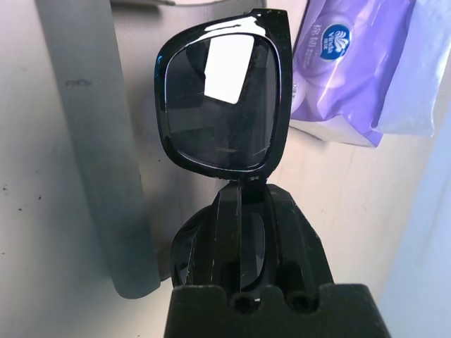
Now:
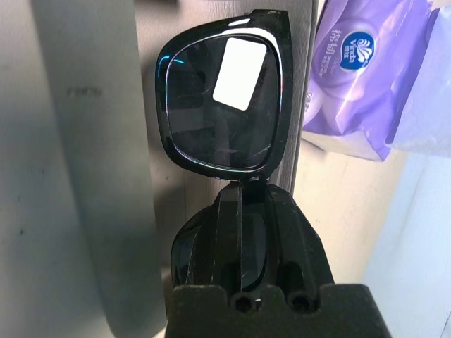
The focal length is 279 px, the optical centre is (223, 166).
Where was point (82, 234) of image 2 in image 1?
[87, 203]
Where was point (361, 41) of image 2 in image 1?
[338, 32]
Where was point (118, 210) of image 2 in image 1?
[110, 178]
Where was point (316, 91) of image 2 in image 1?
[300, 82]
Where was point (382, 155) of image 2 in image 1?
[374, 141]
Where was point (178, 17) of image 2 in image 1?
[159, 23]
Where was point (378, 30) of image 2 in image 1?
[353, 22]
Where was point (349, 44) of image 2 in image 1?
[328, 36]
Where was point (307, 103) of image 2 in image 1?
[294, 94]
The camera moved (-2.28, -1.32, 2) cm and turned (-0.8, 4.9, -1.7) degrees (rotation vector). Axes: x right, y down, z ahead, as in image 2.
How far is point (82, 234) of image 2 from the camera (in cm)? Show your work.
Match in image 1: (87, 203)
Lens distortion: small
Without the rotation = (87, 203) rotated by (0.8, -4.9, 1.7) degrees = (55, 196)
Parallax in y = 196 − 234 = -38 px
Pixels from centre = 196 − 166 = 30 px
Depth = (focal length × move down − pixels from centre × move ahead) / parallax = (279 × (-1.32) − 30 × 2) / (-38) = (-368.28 − 60) / (-38) = -428.28 / (-38) = 11.3 cm
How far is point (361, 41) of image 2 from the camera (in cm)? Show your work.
Match in image 1: (338, 32)
Lens distortion: small
Without the rotation = (338, 32) rotated by (0.8, -4.9, 1.7) degrees = (315, 35)
Parallax in x = 315 − 361 = -46 px
Pixels from centre = 315 − 223 = 92 px
Depth = (focal length × move right − pixels from centre × move ahead) / parallax = (279 × (-2.28) − 92 × 2) / (-46) = (-636.12 − 184) / (-46) = -820.12 / (-46) = 17.8 cm
